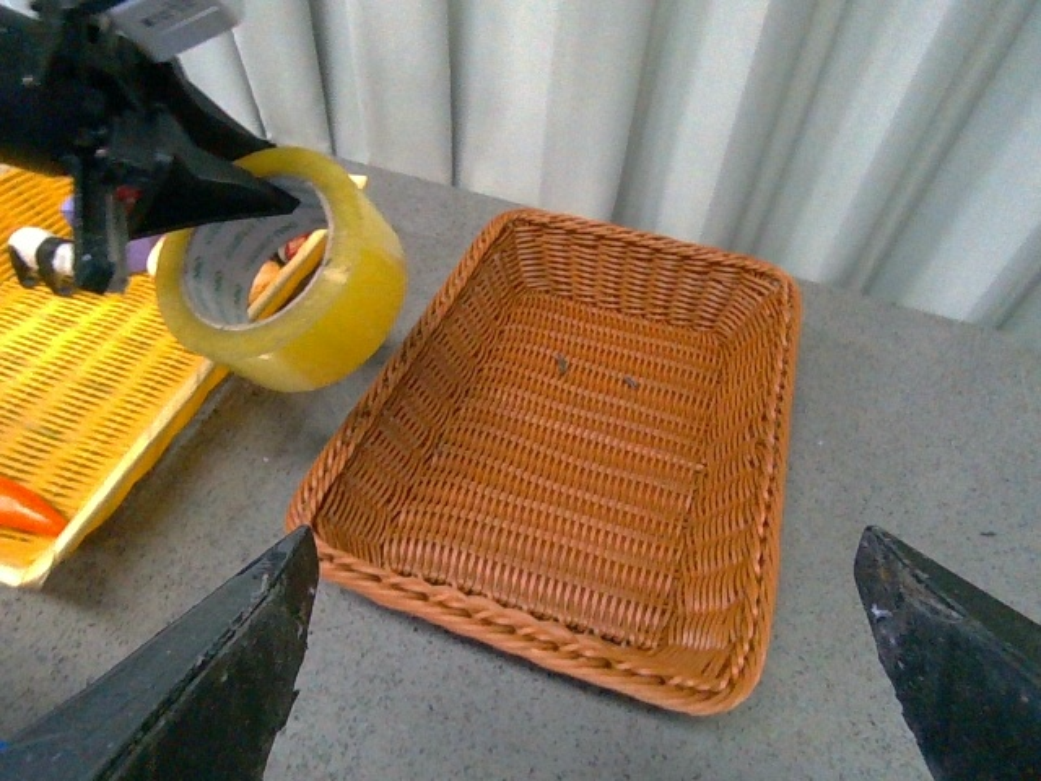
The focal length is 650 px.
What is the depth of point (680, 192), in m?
0.608
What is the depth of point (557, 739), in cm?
32.4
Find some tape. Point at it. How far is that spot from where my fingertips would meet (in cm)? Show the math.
Where the fingertips would meet: at (572, 543), depth ≈ 10.0 cm
Tape: at (327, 332), depth ≈ 29.0 cm
Forward = object depth - fingertip depth = 29.0 - 10.0 = 19.0 cm
Right of the fingertips ≈ -9.5 cm
Down from the fingertips ≈ -5.2 cm
Distance = sqrt(forward^2 + right^2 + down^2) = sqrt(19.0^2 + (-9.5)^2 + (-5.2)^2) = 21.9 cm
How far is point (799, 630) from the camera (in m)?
0.369
